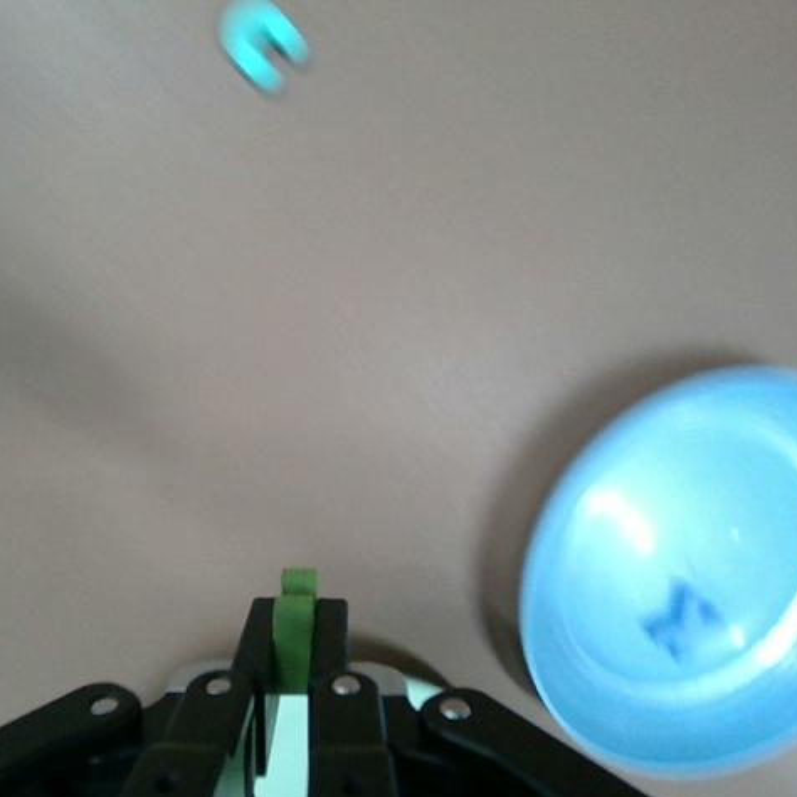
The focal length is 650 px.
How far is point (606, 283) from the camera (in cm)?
28.3
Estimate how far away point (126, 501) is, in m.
0.271
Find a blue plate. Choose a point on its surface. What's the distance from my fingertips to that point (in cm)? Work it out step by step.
Where the fingertips would meet: pixel (299, 657), depth ≈ 16.4 cm
Blue plate: pixel (698, 580), depth ≈ 31.4 cm
Forward = object depth − fingertip depth = 31.4 − 16.4 = 15.0 cm
Right of the fingertips ≈ 18.4 cm
Down from the fingertips ≈ 2.0 cm
Total distance = √(forward² + right² + down²) = √(15.0² + 18.4² + 2.0²) = 23.8 cm
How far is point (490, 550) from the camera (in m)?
0.302
